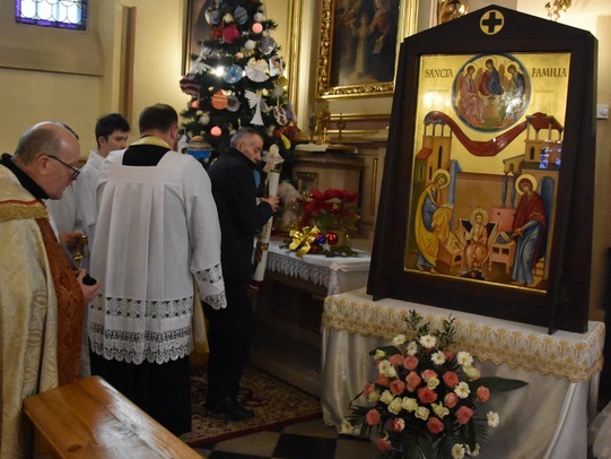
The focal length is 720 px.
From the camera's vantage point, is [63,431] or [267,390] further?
[267,390]

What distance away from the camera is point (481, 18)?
3.63m

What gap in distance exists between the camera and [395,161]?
3.91m

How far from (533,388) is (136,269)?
2.07 meters

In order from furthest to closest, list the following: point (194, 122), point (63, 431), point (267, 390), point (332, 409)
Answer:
point (194, 122) > point (267, 390) > point (332, 409) > point (63, 431)

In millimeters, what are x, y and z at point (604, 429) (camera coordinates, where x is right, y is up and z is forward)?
(1535, -1024, 3754)

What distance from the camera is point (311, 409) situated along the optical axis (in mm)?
4653

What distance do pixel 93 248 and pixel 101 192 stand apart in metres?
0.30

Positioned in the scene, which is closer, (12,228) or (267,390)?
(12,228)

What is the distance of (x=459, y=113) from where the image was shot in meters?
3.75

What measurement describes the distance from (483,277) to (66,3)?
5.23 metres

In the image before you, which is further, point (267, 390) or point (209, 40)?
point (209, 40)

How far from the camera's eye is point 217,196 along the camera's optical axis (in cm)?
421

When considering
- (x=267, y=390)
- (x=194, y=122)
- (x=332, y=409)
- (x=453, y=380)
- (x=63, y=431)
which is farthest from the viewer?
(x=194, y=122)

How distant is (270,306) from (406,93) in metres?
2.69

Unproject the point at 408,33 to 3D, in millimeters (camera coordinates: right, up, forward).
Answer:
(811, 1550, 5771)

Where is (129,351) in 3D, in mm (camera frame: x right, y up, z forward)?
(-909, -627, 3683)

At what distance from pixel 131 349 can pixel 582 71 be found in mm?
2566

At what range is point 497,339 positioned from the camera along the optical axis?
359 cm

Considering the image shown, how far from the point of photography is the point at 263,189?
5.71m

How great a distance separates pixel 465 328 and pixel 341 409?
3.14 ft

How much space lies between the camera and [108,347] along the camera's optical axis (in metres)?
3.71

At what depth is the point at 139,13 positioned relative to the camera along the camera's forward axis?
693cm
